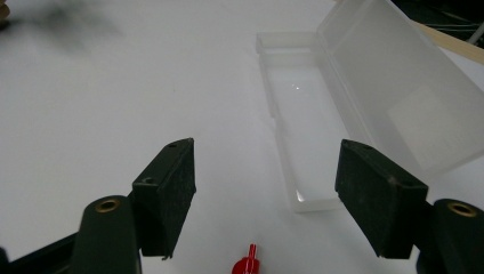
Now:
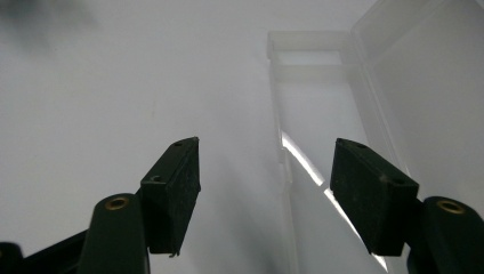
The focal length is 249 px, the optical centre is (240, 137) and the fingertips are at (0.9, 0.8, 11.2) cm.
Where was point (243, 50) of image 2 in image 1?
[238, 47]
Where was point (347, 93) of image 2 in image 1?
[318, 75]
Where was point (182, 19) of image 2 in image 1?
[187, 28]
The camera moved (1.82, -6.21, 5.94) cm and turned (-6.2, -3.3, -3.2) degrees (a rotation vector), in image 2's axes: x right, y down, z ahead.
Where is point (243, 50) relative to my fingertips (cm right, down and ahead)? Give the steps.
Same point in image 1: (238, 47)
Lens distortion: small
Without the rotation = (238, 47) rotated by (6.2, 3.3, 3.2) degrees = (259, 15)
Parallax in y = 15 - 50 = -35 px
Pixels from centre = 15 - 137 = -122 px
Depth = (focal length × move down - pixels from centre × move ahead) / parallax = (249 × (-6.21) - (-122) × 5.94) / (-35) = (-1546.29 - (-724.68)) / (-35) = -821.61 / (-35) = 23.5 cm
Right of the camera = (x - centre x) × depth / focal length = (243 - 240) × 23.5 / 249 = 0.3 cm
Down from the camera = (y - centre y) × depth / focal length = (50 - 137) × 23.5 / 249 = -8.2 cm
From the fingertips = (right, down, depth) - fingertips = (0.3, -8.2, 23.5) - (0.9, 0.8, 11.2) = (-0.6, -9.0, 12.3) cm
Between the fingers? no
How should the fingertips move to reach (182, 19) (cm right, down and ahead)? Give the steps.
Same point in image 1: (187, 28)
Lens distortion: small
Without the rotation = (187, 28) rotated by (6.2, 3.3, 3.2) degrees = (206, -7)
Parallax in y = -7 - 19 = -26 px
Pixels from centre = -7 - 137 = -144 px
Depth = (focal length × move down - pixels from centre × move ahead) / parallax = (249 × (-6.21) - (-144) × 5.94) / (-26) = (-1546.29 - (-855.36)) / (-26) = -690.93 / (-26) = 26.6 cm
Right of the camera ≈ -6.4 cm
Down from the camera ≈ -12.8 cm
From the fingertips = (right, down, depth) - fingertips = (-6.4, -12.8, 26.6) - (0.9, 0.8, 11.2) = (-7.3, -13.6, 15.4) cm
Between the fingers? no
